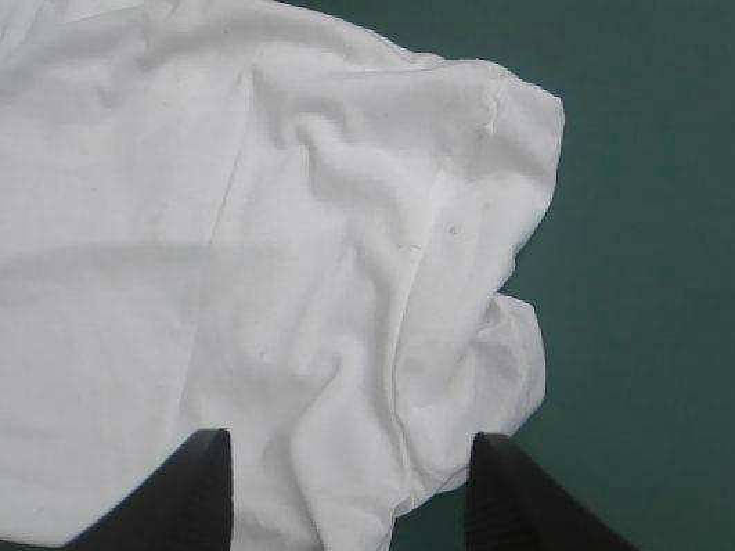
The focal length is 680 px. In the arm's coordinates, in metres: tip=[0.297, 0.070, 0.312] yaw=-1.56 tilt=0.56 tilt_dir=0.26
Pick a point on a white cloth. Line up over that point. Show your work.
White cloth: pixel (240, 215)
Spot straight below the gripper: (411, 446)
Offset right in the picture ≈ -0.095 m
Offset up in the picture ≈ 0.123 m
Picture right, in the arm's axes = (cos(yaw), sin(yaw)) = (cos(-1.56), sin(-1.56)) = (0.011, -1.000)
Picture up, in the arm's axes = (-sin(yaw), cos(yaw)) = (1.000, 0.011)
Move = offset right * picture right + offset up * picture up = -0.095 * (0.011, -1.000) + 0.123 * (1.000, 0.011) = (0.122, 0.096) m
Goal = tip + move = (0.297, 0.070) + (0.122, 0.096) = (0.419, 0.166) m
Length of the move = sqrt(0.122^2 + 0.096^2) = 0.155 m
Lined up to begin with (within 0.02 m)? 0.155 >= 0.02, so no
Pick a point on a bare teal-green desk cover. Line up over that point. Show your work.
Bare teal-green desk cover: pixel (652, 270)
Spot straight below the gripper: (411, 446)
Offset right in the picture ≈ 0.120 m
Offset up in the picture ≈ 0.091 m
Picture right, in the arm's axes = (cos(yaw), sin(yaw)) = (cos(-1.56), sin(-1.56)) = (0.011, -1.000)
Picture up, in the arm's axes = (-sin(yaw), cos(yaw)) = (1.000, 0.011)
Move = offset right * picture right + offset up * picture up = 0.120 * (0.011, -1.000) + 0.091 * (1.000, 0.011) = (0.092, -0.119) m
Goal = tip + move = (0.297, 0.070) + (0.092, -0.119) = (0.389, -0.049) m
Length of the move = sqrt(0.092^2 + (-0.119)^2) = 0.150 m
Lined up to begin with (within 0.02 m)? 0.150 >= 0.02, so no
